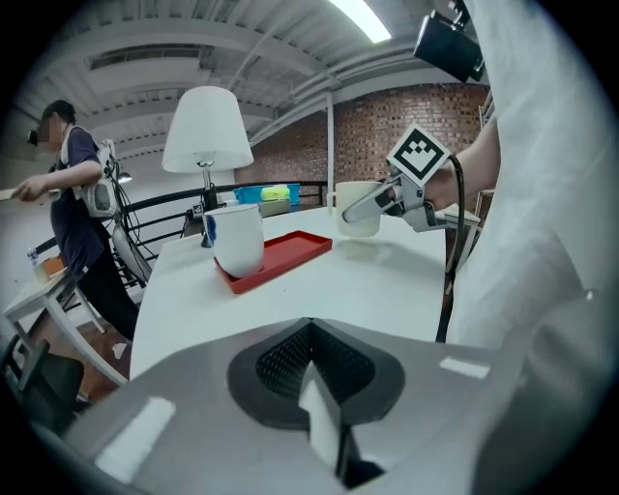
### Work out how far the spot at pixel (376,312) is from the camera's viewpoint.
~0.139 m

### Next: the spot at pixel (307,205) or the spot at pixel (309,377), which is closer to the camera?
the spot at pixel (309,377)

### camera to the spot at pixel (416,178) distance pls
~0.166 m

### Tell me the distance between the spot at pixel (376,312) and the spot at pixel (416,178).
~0.183 m

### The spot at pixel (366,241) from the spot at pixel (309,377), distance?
~0.297 m

